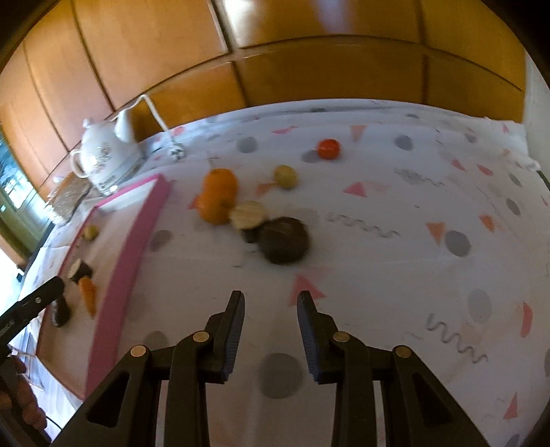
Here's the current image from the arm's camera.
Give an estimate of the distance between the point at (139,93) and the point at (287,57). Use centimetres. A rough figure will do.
37 cm
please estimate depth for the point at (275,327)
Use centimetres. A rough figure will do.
14 cm
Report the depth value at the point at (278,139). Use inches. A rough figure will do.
11 in
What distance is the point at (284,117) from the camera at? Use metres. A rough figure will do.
0.35 m
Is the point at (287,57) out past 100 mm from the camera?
yes
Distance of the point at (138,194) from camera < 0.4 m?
yes
